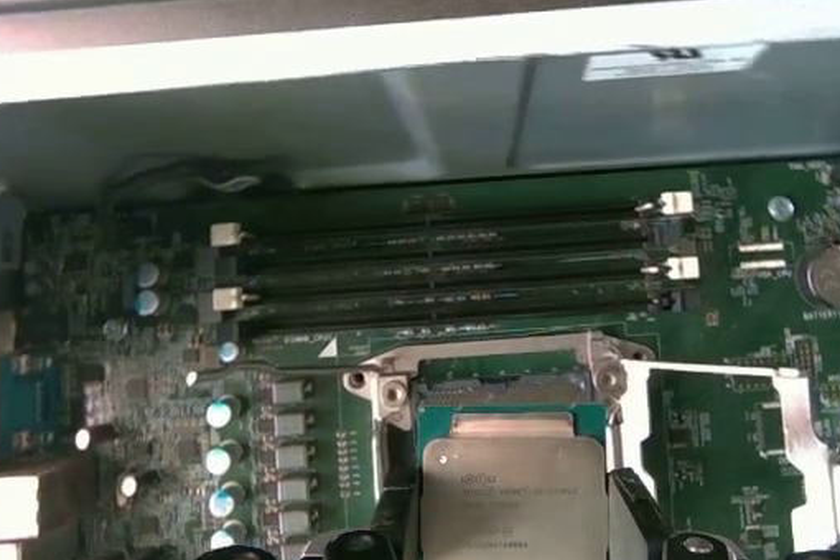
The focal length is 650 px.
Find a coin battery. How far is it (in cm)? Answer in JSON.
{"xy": [839, 277], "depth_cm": 21.2}
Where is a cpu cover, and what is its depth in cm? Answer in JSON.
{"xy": [799, 429], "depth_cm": 16.3}
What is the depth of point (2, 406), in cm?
20.7
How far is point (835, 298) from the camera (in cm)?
21.1
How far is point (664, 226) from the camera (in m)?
0.204
